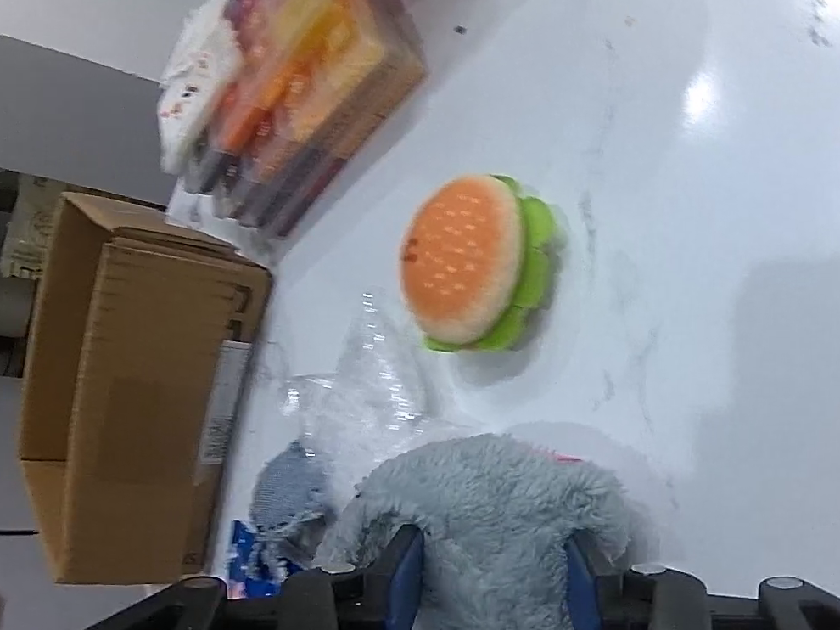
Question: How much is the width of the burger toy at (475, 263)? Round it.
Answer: 5 centimetres.

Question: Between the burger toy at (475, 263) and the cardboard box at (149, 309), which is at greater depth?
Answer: The cardboard box.

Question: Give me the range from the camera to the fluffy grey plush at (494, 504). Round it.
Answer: 14 centimetres.

